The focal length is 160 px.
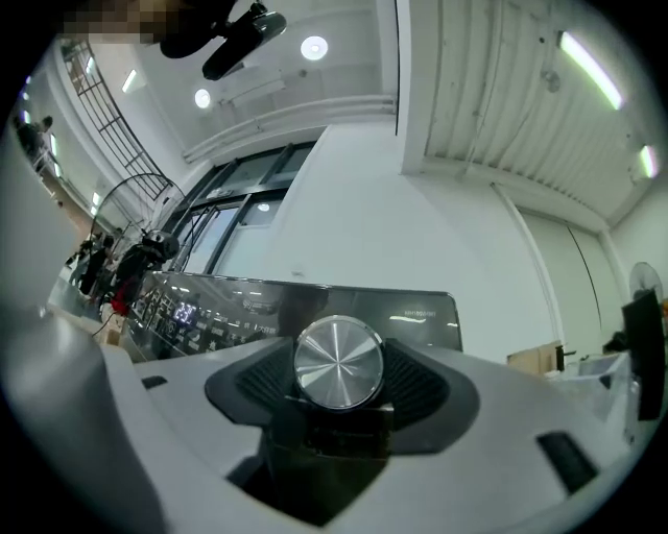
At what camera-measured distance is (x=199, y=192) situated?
3.064m

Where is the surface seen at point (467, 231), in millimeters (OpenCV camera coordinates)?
(1038, -269, 1045)

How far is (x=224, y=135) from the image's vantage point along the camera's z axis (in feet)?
9.497

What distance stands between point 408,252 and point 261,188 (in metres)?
2.271

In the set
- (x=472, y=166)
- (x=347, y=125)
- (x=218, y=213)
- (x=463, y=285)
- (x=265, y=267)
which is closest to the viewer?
(x=463, y=285)

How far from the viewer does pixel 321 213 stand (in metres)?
1.303

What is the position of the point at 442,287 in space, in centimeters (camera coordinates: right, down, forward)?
(64.8, 14.6, 87.4)

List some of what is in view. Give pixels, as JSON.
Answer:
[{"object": "silver dial", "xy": [336, 362]}]

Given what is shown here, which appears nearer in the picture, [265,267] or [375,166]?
[265,267]

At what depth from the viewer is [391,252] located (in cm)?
103.7

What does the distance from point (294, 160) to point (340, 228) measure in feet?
8.861

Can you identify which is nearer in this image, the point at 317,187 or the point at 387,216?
the point at 387,216

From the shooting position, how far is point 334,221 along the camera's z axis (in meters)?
1.239

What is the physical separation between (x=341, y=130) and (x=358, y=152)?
3.748 feet

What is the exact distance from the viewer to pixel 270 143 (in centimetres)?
305.7

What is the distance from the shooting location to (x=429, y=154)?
143.1cm

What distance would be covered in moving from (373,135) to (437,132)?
126.2 centimetres

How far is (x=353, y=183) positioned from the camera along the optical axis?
1.466m
